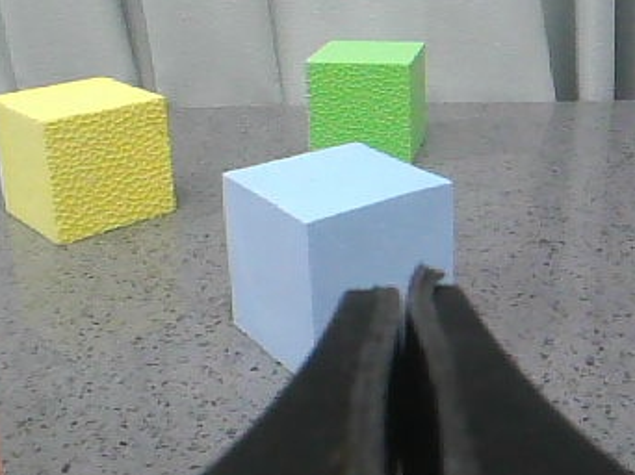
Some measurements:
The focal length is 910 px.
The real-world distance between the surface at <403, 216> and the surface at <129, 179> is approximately 18.3 cm.
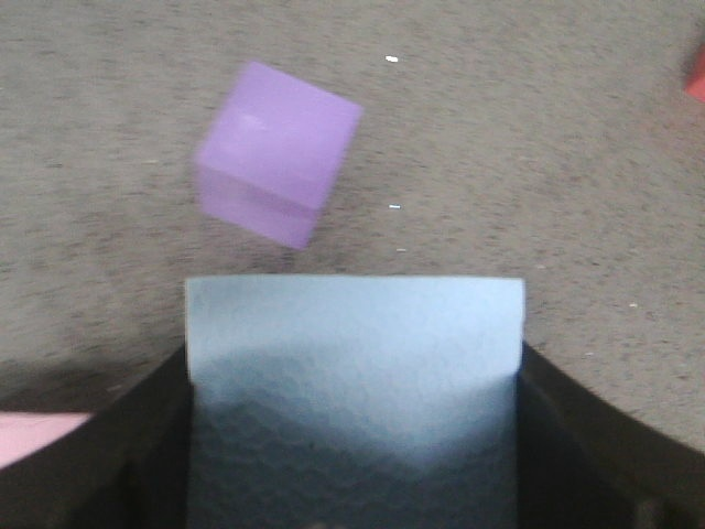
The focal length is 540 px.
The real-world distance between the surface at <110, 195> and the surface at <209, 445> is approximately 22.5 cm.
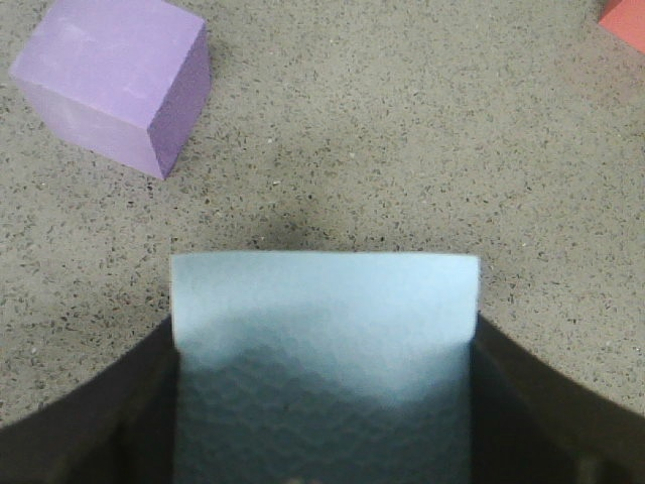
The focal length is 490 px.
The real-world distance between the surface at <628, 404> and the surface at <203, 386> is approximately 27.2 cm.
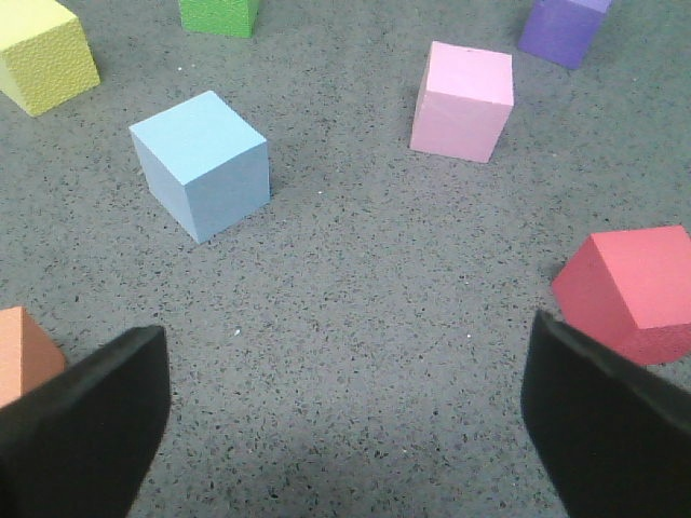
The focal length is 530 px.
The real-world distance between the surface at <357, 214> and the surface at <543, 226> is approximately 13.6 cm.
